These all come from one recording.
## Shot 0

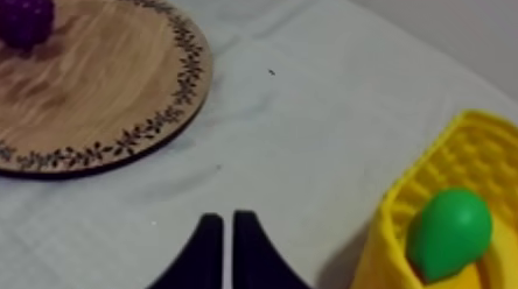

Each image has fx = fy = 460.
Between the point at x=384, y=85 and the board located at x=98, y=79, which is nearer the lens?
board located at x=98, y=79
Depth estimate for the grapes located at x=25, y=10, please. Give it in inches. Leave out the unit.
14.9
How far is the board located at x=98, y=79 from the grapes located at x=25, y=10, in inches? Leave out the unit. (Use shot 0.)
4.1
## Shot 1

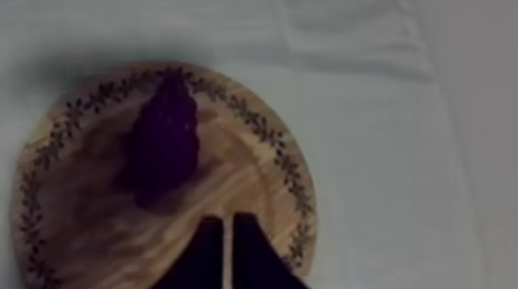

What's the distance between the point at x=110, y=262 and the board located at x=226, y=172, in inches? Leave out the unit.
5.8
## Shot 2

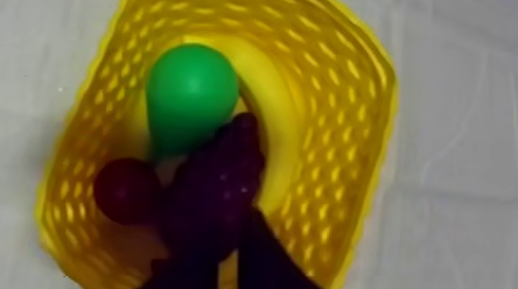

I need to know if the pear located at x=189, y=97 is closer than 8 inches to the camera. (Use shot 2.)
No
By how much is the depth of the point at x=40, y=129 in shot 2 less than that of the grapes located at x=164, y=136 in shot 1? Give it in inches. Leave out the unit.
3.3
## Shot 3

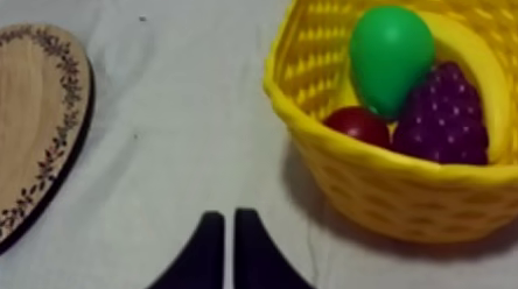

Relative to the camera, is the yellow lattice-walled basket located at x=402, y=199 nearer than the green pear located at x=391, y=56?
Yes
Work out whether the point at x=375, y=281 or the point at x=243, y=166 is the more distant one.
point at x=243, y=166
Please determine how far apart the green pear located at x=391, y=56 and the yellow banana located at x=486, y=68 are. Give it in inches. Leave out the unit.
3.1
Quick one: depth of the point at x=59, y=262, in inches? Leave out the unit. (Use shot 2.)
8.5
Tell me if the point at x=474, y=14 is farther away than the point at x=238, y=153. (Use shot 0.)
Yes
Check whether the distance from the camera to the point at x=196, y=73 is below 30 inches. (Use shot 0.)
Yes
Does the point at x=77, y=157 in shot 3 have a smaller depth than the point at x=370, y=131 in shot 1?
Yes
